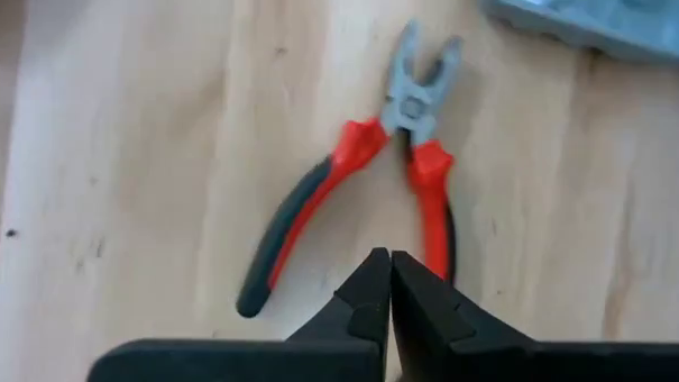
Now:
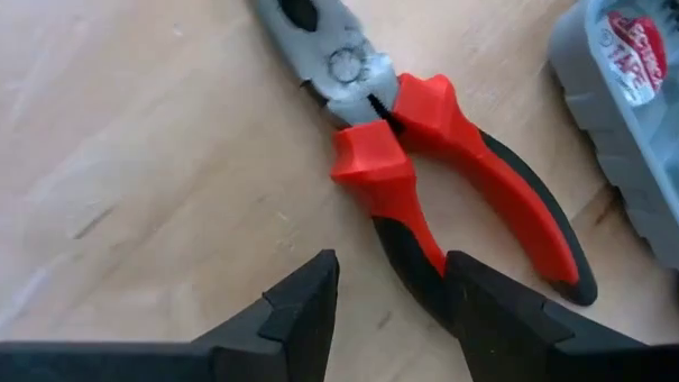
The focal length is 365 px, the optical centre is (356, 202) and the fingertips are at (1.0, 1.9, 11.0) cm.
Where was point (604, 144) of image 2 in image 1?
[556, 30]
